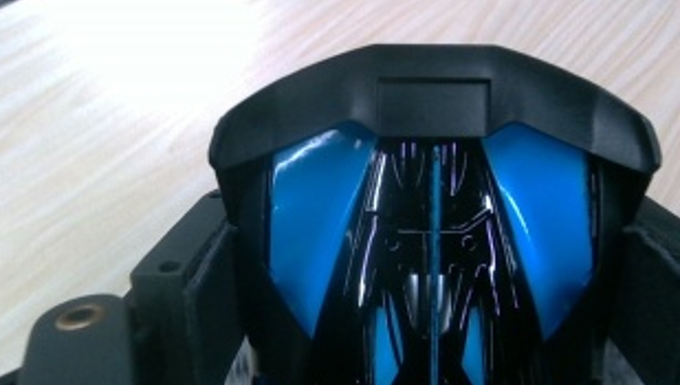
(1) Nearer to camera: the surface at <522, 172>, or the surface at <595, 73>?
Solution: the surface at <522, 172>
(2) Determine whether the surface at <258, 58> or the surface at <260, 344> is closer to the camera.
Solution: the surface at <260, 344>
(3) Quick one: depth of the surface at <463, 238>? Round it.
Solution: about 7 cm
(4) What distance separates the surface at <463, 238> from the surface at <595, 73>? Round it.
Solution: about 28 cm
